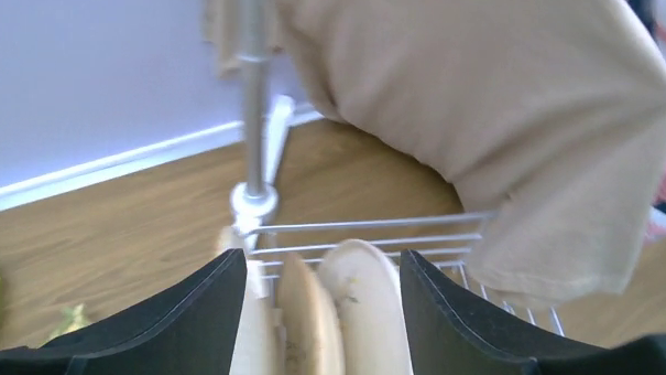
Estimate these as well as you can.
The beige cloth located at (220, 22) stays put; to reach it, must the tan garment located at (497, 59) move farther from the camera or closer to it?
farther
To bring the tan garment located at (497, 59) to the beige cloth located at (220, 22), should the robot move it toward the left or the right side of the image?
left
